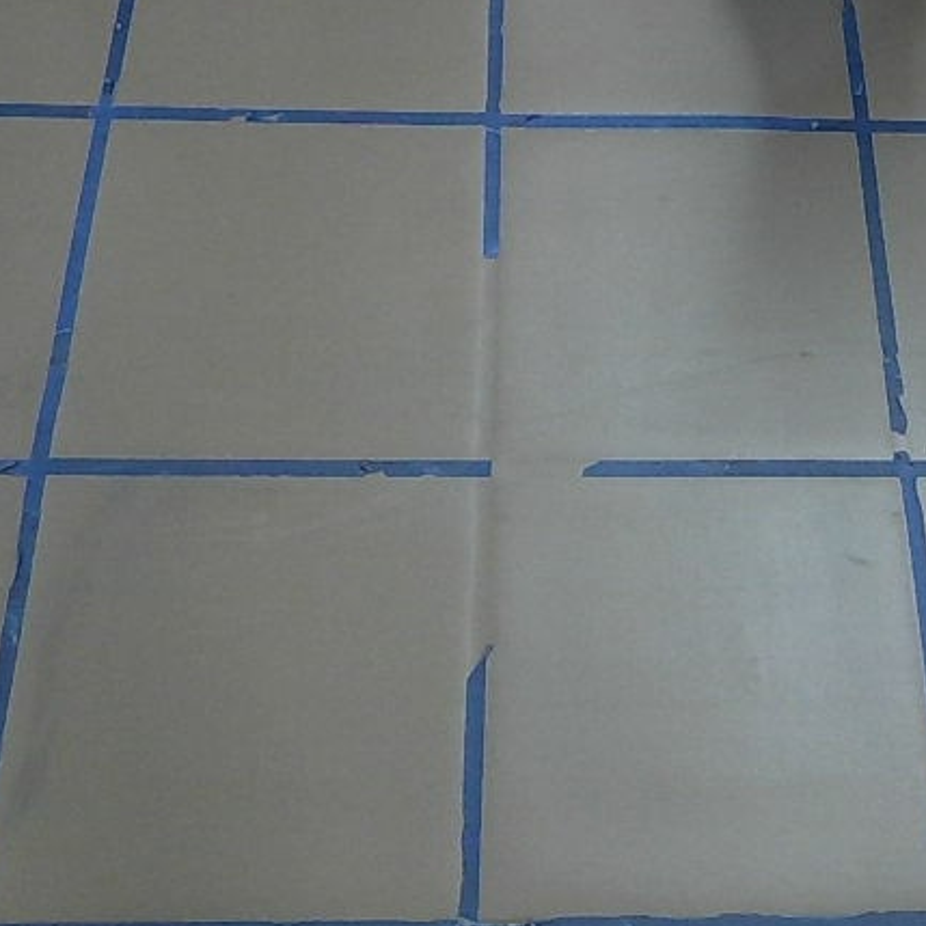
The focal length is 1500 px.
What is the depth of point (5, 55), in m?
0.983
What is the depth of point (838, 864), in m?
0.755
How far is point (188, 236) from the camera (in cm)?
91.8
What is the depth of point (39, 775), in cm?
76.2
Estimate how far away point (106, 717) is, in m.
0.775
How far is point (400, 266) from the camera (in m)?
0.912
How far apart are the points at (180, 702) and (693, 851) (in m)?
0.275
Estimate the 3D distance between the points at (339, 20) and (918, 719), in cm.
56.9
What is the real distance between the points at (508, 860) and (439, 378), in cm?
26.5
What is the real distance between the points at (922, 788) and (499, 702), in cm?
22.4
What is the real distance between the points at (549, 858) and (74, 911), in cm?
23.2
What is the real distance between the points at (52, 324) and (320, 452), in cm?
18.1
